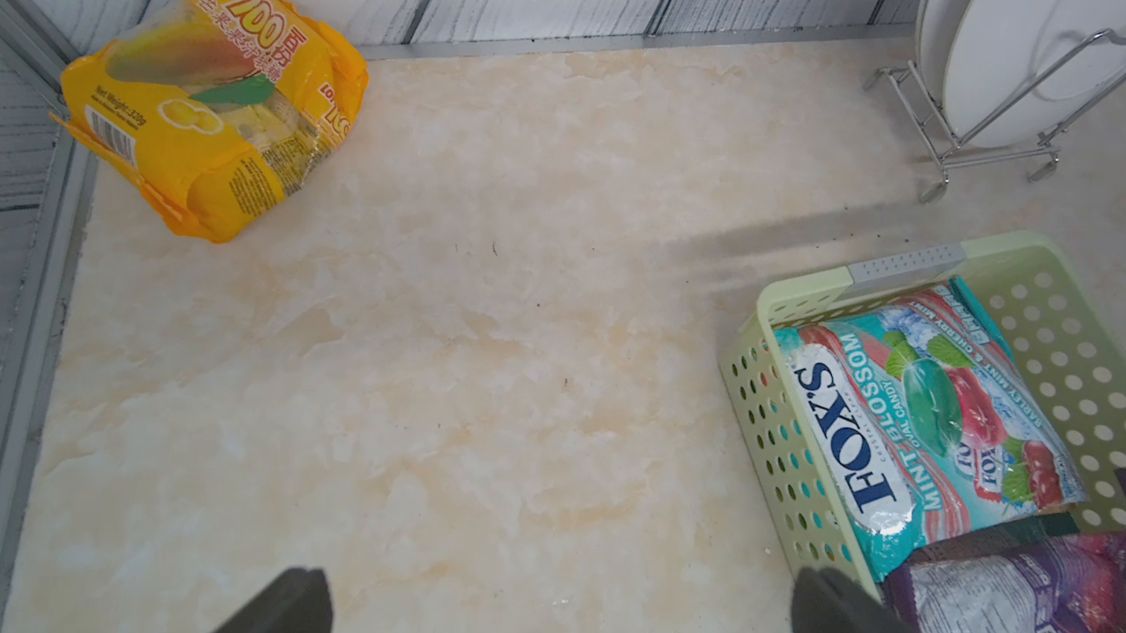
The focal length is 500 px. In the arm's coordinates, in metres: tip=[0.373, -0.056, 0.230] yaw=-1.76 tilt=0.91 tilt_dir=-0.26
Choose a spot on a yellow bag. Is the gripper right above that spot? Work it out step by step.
Yellow bag: pixel (213, 103)
Going straight down, the gripper lands at: (510, 561)
Error right in the image ≈ -0.207 m
Error up in the image ≈ 0.256 m
Image right, in the arm's axes = (cos(yaw), sin(yaw)) = (cos(-1.76), sin(-1.76)) = (-0.188, -0.982)
Image up, in the arm's axes = (-sin(yaw), cos(yaw)) = (0.982, -0.188)
Move = error right · image right + error up · image up = -0.207 · (-0.188, -0.982) + 0.256 · (0.982, -0.188) = (0.290, 0.155) m
Goal = tip + move = (0.373, -0.056) + (0.290, 0.155) = (0.663, 0.099) m
Distance to move = √(0.290² + 0.155²) = 0.329 m
Lined up (within 0.02 m)? 0.329 ≥ 0.02, so no
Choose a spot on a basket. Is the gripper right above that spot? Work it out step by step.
Basket: pixel (1092, 392)
Going straight down, the gripper lands at: (510, 561)
Error right in the image ≈ 0.342 m
Error up in the image ≈ 0.085 m
Image right, in the arm's axes = (cos(yaw), sin(yaw)) = (cos(-1.76), sin(-1.76)) = (-0.188, -0.982)
Image up, in the arm's axes = (-sin(yaw), cos(yaw)) = (0.982, -0.188)
Move = error right · image right + error up · image up = 0.342 · (-0.188, -0.982) + 0.085 · (0.982, -0.188) = (0.019, -0.352) m
Goal = tip + move = (0.373, -0.056) + (0.019, -0.352) = (0.392, -0.408) m
Distance to move = √(0.019² + (-0.352)²) = 0.353 m
Lined up (within 0.02 m)? 0.353 ≥ 0.02, so no
